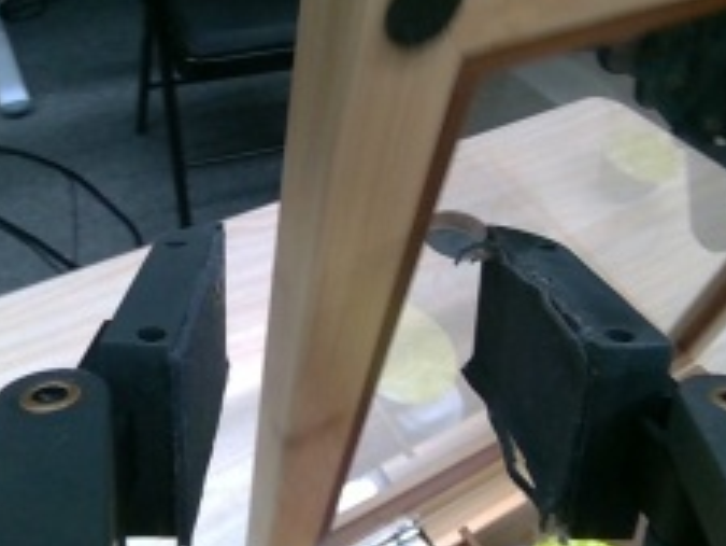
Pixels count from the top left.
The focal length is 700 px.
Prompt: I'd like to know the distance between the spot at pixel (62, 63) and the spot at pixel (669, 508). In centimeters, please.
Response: 190.6 cm

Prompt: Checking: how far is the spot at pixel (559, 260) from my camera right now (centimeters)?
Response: 9.7 cm

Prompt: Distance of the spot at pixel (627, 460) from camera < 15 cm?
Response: Yes

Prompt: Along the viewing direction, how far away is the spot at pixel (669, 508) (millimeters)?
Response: 75 mm

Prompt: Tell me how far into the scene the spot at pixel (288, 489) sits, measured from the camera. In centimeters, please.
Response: 17.7 cm

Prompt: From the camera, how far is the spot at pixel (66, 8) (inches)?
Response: 75.6 in

